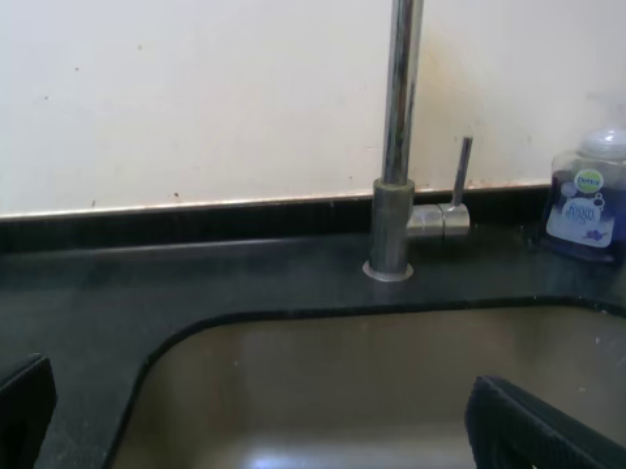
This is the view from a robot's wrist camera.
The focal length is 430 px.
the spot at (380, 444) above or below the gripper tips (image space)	below
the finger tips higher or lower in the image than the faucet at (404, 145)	lower
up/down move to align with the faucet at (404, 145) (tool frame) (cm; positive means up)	-3.1
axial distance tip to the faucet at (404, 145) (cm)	29.6
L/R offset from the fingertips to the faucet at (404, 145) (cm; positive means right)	12.1
